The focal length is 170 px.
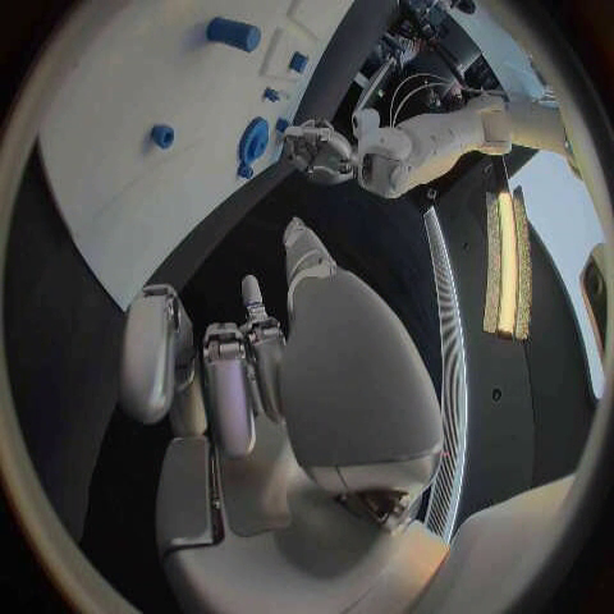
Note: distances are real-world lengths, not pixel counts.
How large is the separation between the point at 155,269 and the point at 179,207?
0.228ft

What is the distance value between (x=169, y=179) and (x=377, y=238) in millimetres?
1443

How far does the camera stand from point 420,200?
2.308m

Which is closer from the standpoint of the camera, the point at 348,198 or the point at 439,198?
the point at 348,198

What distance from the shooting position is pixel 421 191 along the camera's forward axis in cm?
221.5

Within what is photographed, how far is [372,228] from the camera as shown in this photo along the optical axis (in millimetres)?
1315

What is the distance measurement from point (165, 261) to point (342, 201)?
4.292 feet

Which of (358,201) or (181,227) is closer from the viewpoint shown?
(181,227)

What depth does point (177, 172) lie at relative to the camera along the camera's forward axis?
0.408 ft

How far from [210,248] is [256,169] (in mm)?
157

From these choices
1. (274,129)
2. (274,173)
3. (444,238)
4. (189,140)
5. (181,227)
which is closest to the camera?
(189,140)

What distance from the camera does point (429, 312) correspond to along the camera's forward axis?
1376 millimetres

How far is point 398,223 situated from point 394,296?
0.890m

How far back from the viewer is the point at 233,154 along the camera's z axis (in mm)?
196

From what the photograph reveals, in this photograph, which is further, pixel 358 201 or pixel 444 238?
pixel 444 238

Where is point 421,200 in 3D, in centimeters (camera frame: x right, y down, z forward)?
(202.1, -144.9, 229.9)

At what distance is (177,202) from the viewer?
0.151 meters

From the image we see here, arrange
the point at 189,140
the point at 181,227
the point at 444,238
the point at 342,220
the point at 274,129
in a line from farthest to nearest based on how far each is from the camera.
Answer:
the point at 444,238 → the point at 342,220 → the point at 274,129 → the point at 181,227 → the point at 189,140

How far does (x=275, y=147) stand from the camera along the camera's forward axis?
0.996 ft

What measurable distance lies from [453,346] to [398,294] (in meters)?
0.756

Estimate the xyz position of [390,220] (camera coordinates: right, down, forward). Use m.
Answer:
(0.906, -0.707, 1.548)

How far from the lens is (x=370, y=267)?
1129 millimetres

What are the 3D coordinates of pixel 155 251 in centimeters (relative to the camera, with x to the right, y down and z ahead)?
(-17.1, -5.2, 15.5)
